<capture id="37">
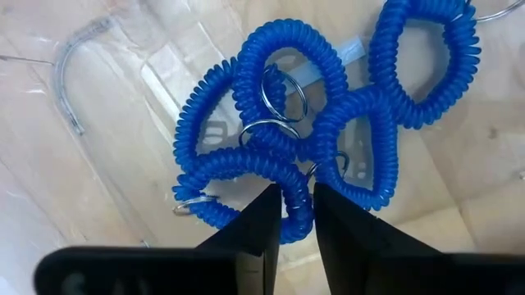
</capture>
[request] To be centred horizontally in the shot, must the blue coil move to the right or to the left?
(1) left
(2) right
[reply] (1) left
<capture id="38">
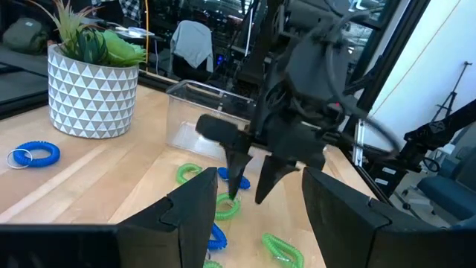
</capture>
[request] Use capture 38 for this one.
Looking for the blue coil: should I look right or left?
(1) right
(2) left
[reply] (2) left
